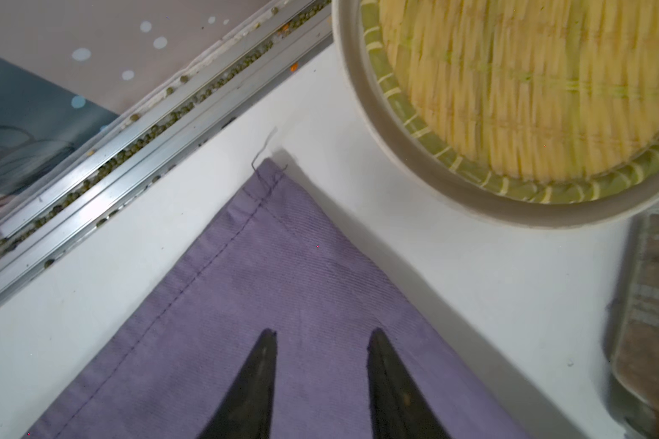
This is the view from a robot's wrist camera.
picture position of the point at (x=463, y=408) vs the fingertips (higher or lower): lower
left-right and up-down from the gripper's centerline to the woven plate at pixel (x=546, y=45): right: 12.0 cm; up: 8.0 cm
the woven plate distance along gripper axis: 10.3 cm
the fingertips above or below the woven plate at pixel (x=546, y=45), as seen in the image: below
